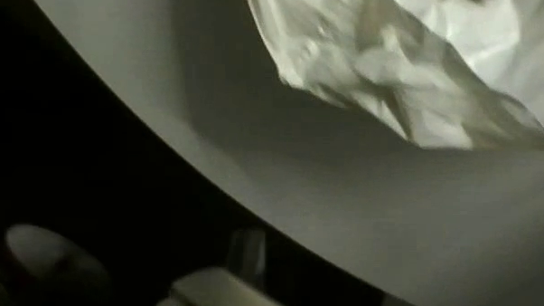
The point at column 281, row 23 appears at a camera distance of 12 in.
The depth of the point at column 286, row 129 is 19 in.
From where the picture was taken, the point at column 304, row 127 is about 18 in away.
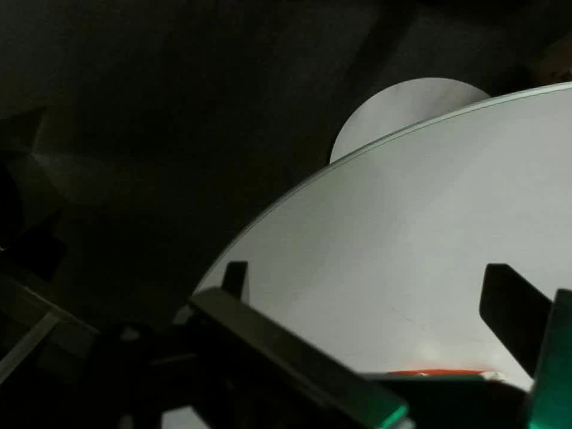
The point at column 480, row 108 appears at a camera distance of 13 in.
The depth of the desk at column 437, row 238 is 15 in.
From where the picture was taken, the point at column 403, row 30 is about 43 in away.
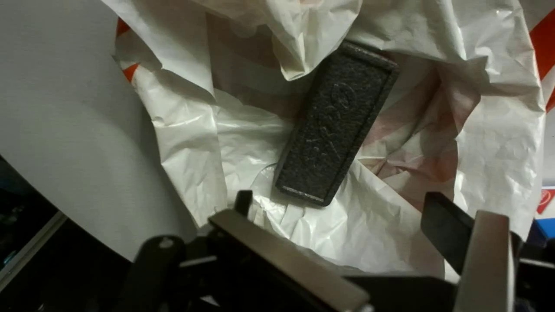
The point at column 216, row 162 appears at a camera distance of 10 in.
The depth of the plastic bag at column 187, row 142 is 9 in.
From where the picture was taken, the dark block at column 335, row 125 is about 9 in away.
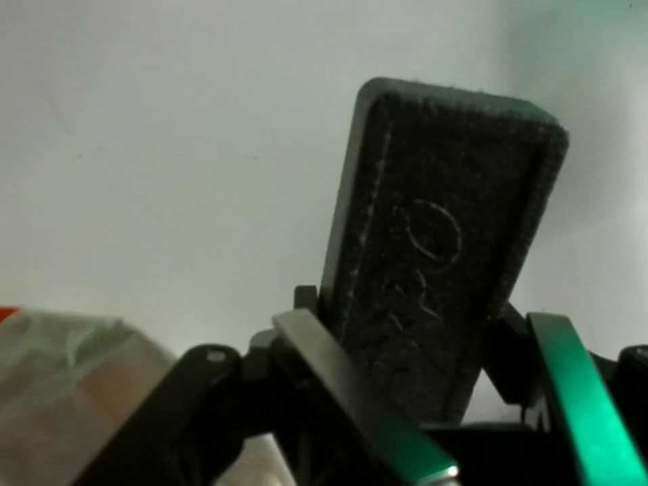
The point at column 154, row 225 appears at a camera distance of 9 in.
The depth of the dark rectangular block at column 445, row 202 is 5 in.
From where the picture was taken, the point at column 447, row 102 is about 5 in away.
